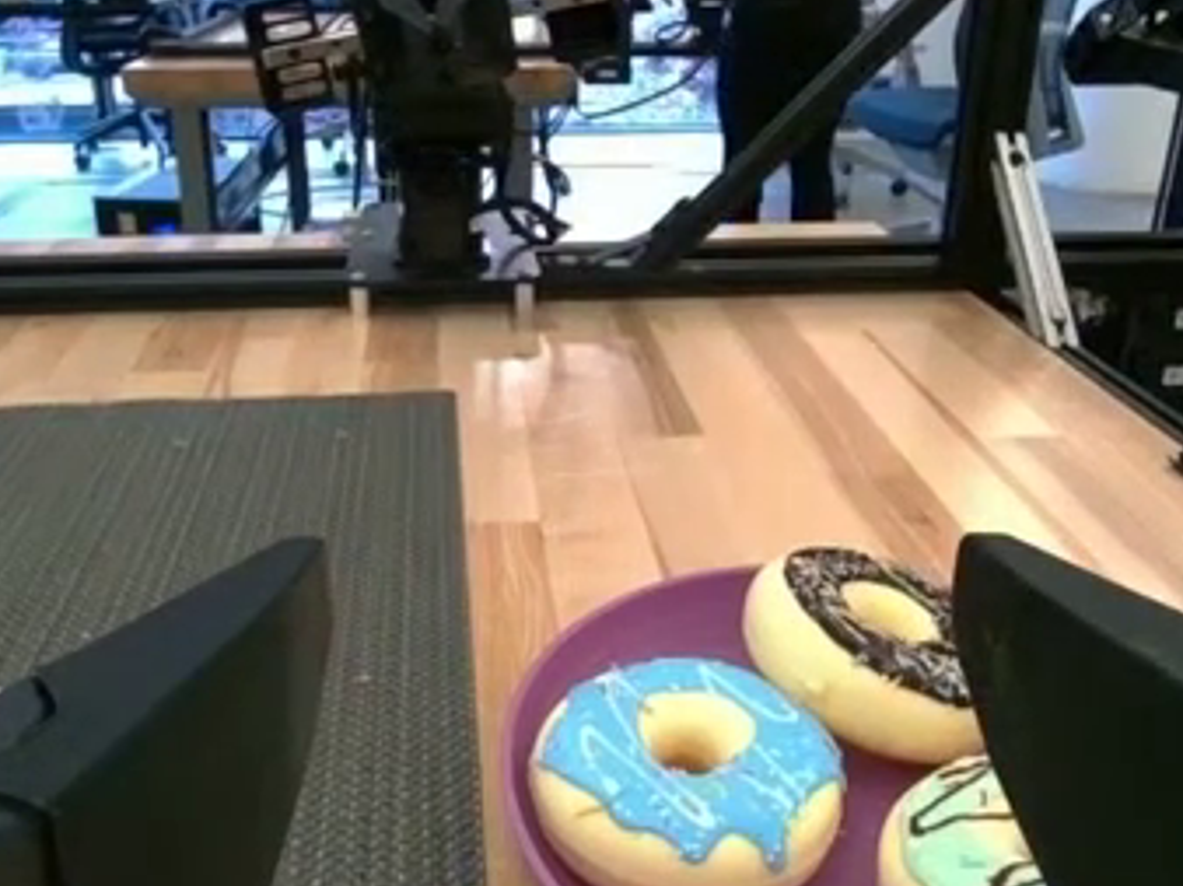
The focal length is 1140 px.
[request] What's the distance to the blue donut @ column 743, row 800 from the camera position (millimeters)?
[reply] The camera is 282 mm from the blue donut @ column 743, row 800.
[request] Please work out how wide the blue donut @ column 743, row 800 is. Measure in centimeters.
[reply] 6.5 cm
